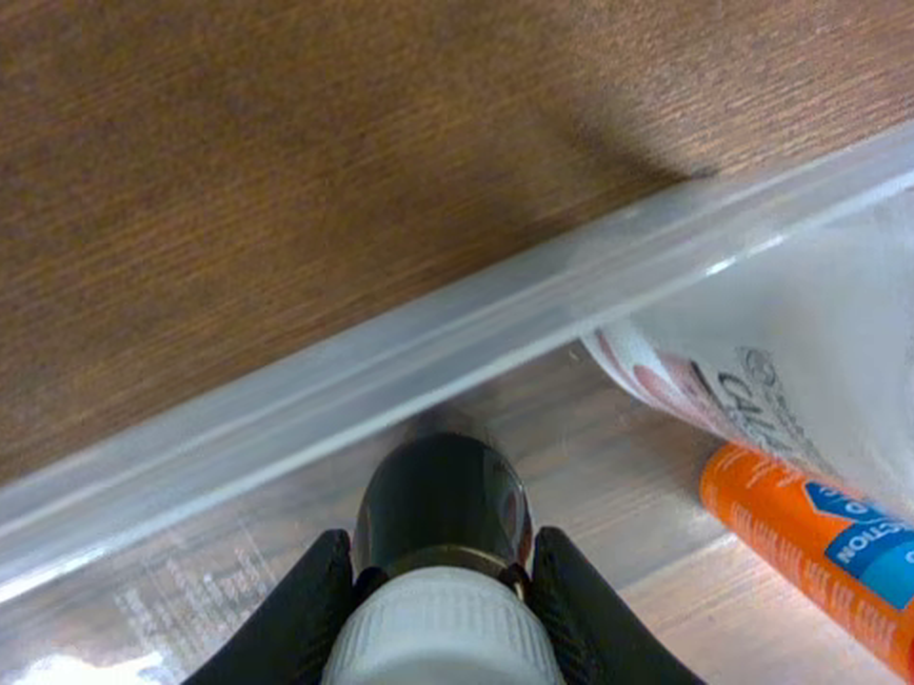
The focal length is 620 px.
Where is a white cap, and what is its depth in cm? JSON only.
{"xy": [444, 630], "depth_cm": 6.9}
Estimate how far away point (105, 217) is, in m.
0.157
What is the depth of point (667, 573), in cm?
19.8
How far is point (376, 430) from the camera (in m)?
0.176
